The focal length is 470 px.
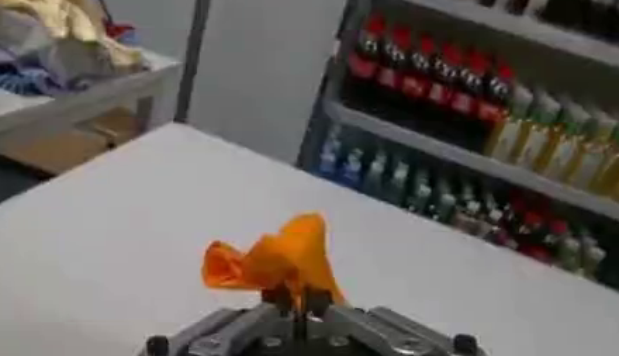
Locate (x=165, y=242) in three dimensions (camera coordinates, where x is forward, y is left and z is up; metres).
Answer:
(0.436, 0.139, -0.062)

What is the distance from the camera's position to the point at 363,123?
135.5cm

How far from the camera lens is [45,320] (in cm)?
31.1

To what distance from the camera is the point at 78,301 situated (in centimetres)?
33.5

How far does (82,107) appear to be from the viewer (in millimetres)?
711

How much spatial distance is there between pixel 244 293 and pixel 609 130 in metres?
1.23

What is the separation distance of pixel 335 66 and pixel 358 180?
36.3 cm

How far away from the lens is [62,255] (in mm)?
374

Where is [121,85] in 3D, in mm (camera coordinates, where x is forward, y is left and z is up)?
(803, 336, 166)

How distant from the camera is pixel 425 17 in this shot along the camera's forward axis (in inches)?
60.68

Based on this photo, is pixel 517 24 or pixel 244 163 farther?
pixel 517 24

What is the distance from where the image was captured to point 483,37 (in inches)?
60.19

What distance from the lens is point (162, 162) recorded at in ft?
1.90

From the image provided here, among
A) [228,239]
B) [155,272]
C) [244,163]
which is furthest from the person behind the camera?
[244,163]

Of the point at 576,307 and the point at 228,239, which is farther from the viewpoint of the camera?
the point at 576,307

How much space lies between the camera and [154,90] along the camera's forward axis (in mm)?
974

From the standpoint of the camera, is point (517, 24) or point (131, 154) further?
point (517, 24)

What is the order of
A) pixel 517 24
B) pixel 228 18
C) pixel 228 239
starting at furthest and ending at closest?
pixel 228 18 → pixel 517 24 → pixel 228 239

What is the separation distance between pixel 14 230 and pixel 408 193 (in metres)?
1.19

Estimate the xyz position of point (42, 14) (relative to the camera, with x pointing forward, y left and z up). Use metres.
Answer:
(0.641, 0.387, 0.237)

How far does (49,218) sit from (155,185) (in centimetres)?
13.5

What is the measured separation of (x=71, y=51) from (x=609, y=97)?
5.172 feet

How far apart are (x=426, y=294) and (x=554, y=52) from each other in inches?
51.54
